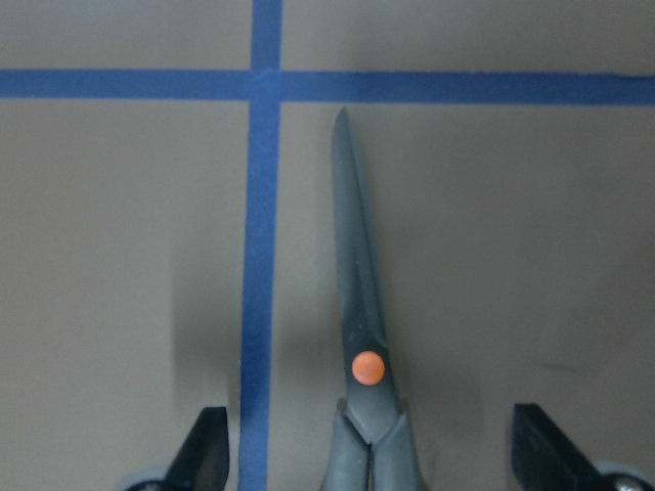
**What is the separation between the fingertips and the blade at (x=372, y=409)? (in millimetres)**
14 millimetres.

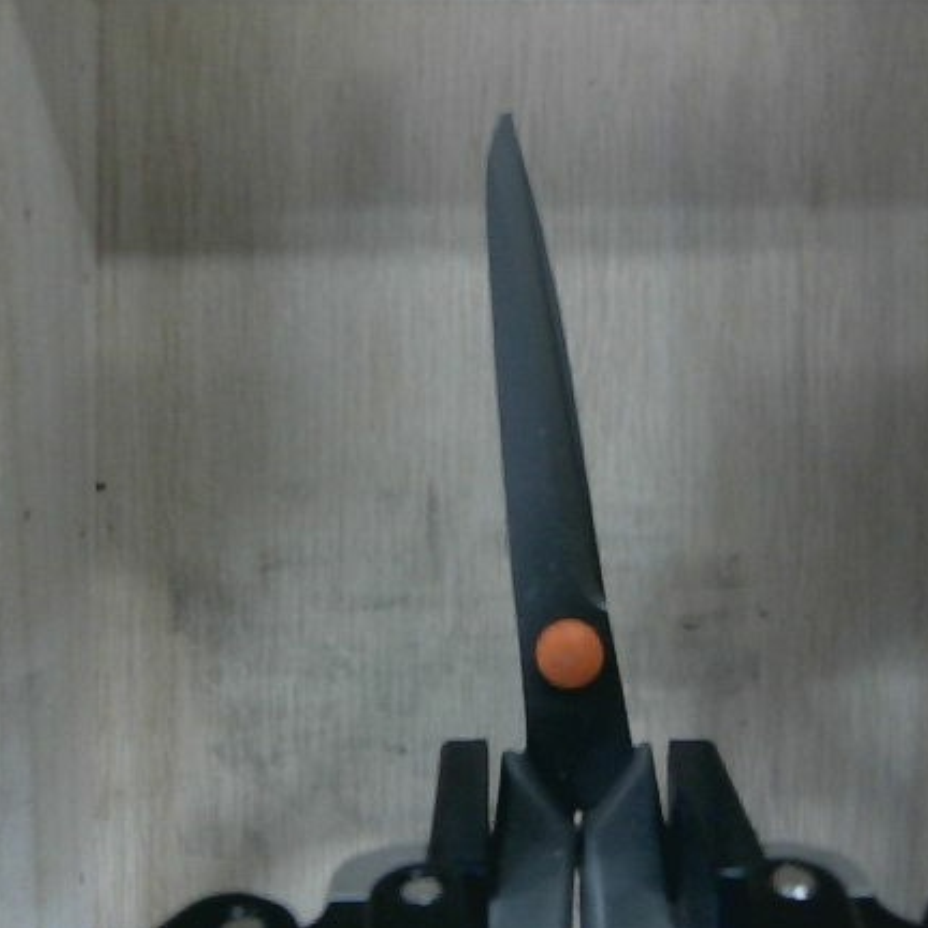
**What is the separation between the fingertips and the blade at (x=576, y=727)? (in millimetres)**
21 millimetres.

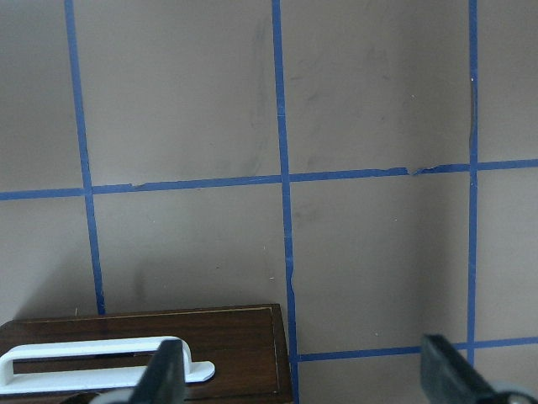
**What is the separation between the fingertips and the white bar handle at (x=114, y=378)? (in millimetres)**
252 millimetres.

